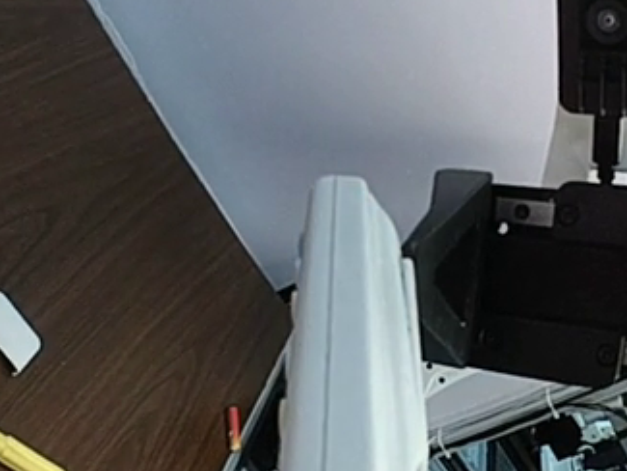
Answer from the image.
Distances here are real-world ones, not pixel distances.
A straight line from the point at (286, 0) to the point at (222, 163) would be 8.5 in long.
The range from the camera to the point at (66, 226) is 21.5 in.
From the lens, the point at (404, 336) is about 4.5 in away.
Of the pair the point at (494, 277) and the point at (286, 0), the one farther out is the point at (286, 0).
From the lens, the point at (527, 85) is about 26.9 in away.
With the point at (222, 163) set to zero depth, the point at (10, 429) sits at -15.4 in.
